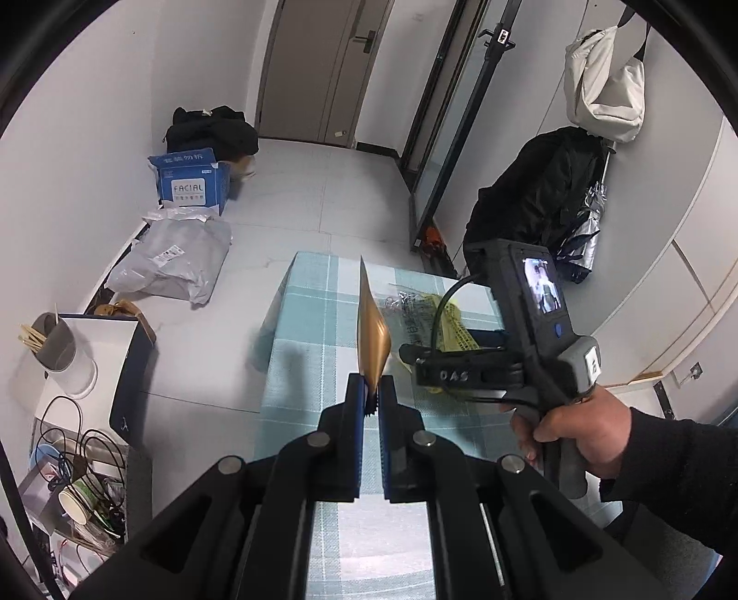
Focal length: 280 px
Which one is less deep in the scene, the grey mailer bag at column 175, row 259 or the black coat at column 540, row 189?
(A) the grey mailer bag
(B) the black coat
(B) the black coat
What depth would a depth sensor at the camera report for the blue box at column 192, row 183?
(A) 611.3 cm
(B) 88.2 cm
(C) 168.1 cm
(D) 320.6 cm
(B) 88.2 cm
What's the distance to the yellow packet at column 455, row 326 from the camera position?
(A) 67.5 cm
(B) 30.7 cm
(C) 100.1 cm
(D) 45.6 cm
(B) 30.7 cm
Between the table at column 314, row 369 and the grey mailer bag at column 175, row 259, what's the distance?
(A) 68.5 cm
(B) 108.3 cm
(A) 68.5 cm
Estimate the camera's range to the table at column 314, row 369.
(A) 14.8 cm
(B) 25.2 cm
(B) 25.2 cm
